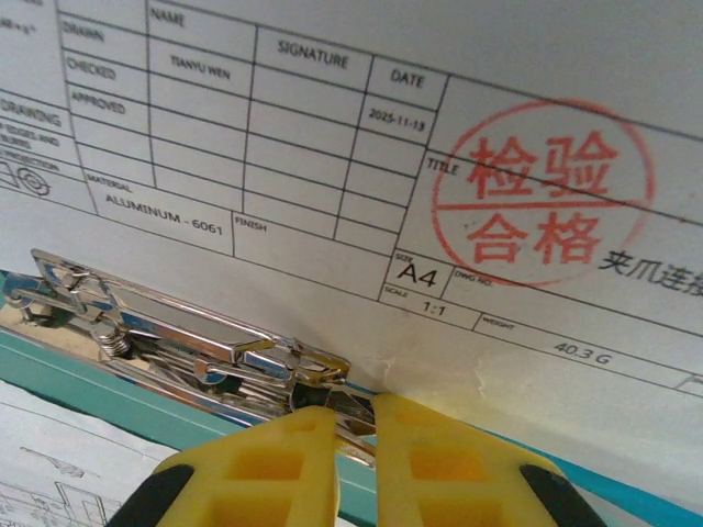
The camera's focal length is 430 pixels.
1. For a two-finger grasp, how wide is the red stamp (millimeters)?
25 mm.
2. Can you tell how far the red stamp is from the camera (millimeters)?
53 mm.
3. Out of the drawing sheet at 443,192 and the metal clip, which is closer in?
The drawing sheet.
